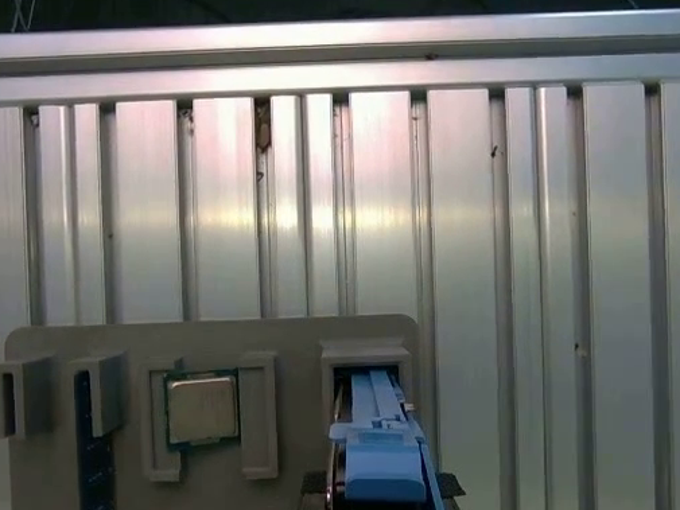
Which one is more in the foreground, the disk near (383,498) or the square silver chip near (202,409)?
Pretty sure it's the disk.

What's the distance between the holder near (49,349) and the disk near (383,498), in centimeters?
Around 21.4 cm, point to point.

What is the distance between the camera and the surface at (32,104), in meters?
Depth: 0.279 m.

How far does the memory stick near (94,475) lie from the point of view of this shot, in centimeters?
It's 24.3 cm away.

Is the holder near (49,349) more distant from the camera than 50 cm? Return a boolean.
false

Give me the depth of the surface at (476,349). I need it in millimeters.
It's 270 mm away.

